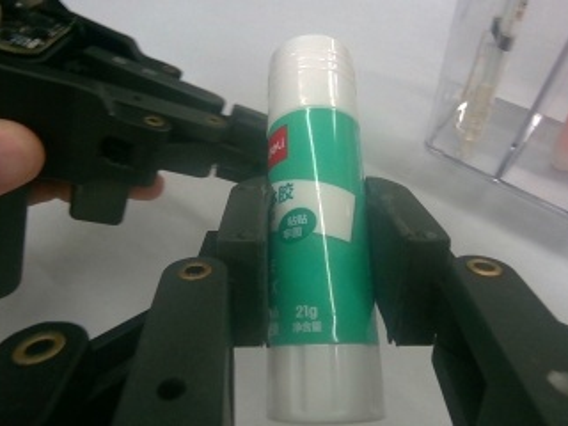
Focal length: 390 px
- what's the real distance the glue stick seen at (316, 220) to the surface at (4, 274)
Reply in plain English.
- Straight-line distance, the glue stick seen at (316, 220) to the surface at (4, 274): 129 mm.
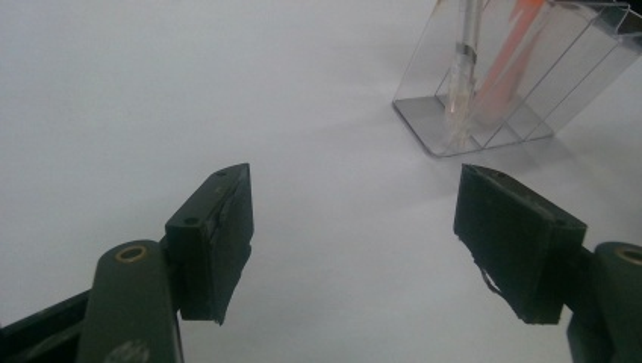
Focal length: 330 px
- what's the real distance the highlighter seen at (506, 62) to the organizer seen at (532, 114)
Reply in plain English.
- Straight-line distance, the highlighter seen at (506, 62) to the organizer seen at (532, 114): 61 mm.
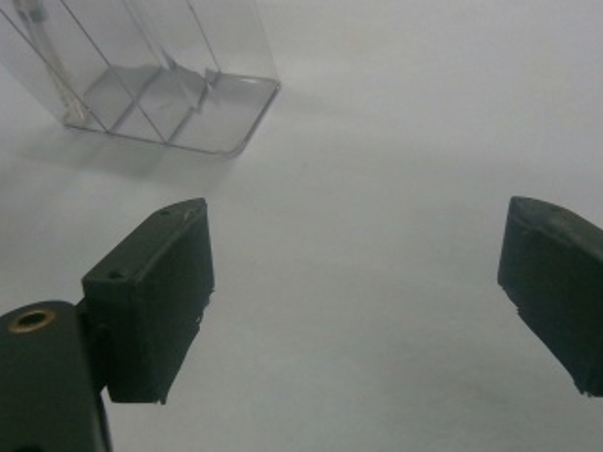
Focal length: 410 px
- what's the real distance the box seen at (162, 85) to the surface at (227, 238)
Reply in plain English.
- Straight-line distance, the box seen at (162, 85) to the surface at (227, 238): 70 mm.
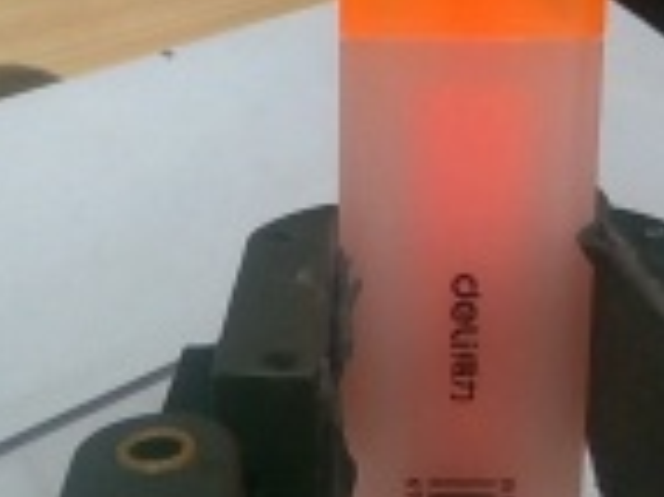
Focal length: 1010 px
- what's the real distance the surface at (81, 313) to the surface at (424, 262)
Reply in plain English.
- Straight-line distance, the surface at (81, 313) to the surface at (424, 262): 198 mm.
